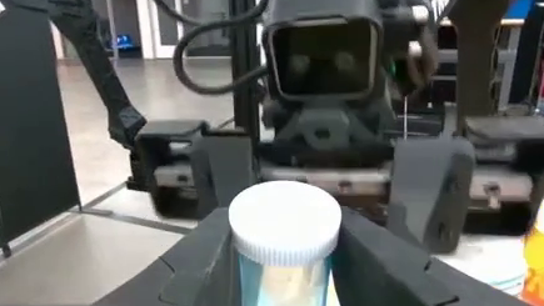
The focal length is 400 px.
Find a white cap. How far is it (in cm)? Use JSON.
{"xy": [283, 211], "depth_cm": 8.7}
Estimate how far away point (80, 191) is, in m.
2.858
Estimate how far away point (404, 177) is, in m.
0.156
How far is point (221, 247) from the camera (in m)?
0.081
